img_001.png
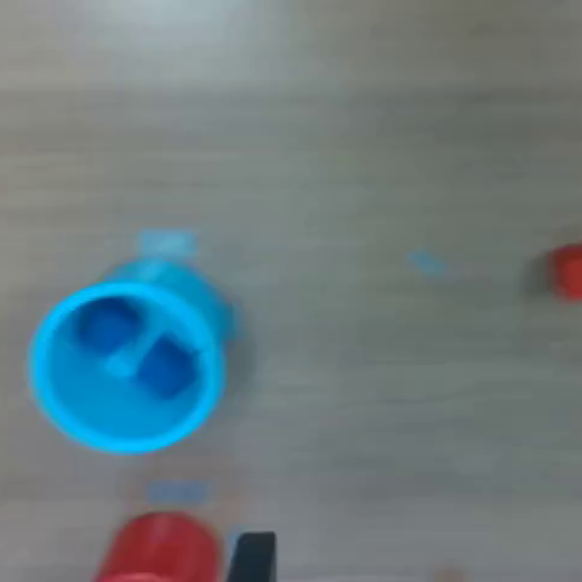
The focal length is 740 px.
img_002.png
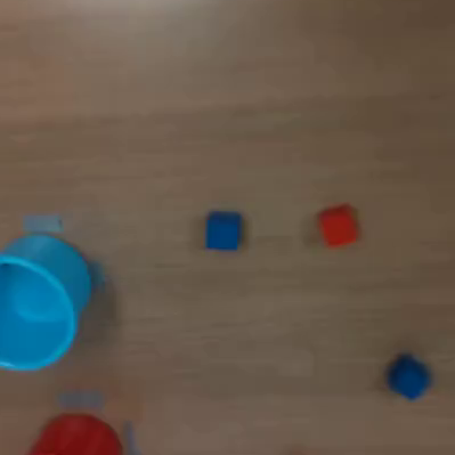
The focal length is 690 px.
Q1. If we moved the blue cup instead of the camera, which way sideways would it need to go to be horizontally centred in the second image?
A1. Right.

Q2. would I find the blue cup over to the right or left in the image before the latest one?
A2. Left.

